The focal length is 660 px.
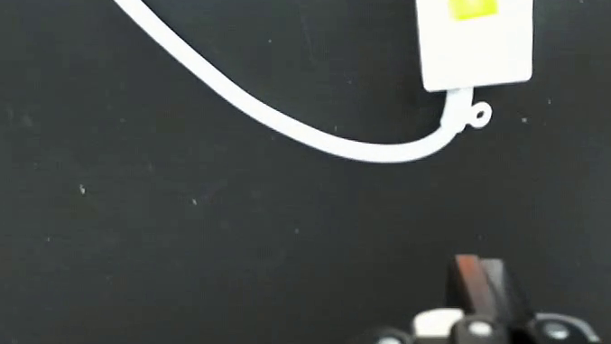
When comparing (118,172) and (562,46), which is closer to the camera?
(562,46)

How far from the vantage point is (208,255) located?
41.0cm

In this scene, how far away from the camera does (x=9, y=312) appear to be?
451 millimetres

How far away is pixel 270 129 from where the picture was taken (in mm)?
366

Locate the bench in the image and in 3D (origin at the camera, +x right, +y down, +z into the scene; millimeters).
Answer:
(141,282), at (-103, 70, 426)

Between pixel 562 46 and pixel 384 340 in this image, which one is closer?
pixel 384 340

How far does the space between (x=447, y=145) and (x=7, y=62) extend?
23.6 centimetres

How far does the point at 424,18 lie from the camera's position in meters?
0.29

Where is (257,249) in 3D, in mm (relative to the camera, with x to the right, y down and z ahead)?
(-29, 47, 403)

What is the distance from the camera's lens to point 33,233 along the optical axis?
1.370 feet

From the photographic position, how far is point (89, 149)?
1.268ft

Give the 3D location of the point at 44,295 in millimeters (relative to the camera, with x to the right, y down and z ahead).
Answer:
(-168, 81, 440)

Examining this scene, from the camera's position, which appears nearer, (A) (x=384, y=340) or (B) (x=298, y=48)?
(A) (x=384, y=340)

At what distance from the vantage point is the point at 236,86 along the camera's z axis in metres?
0.36

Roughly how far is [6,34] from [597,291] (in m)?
0.36

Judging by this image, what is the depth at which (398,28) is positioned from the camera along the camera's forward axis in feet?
1.09

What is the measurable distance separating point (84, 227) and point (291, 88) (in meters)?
0.16

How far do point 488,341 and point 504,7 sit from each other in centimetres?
20.3
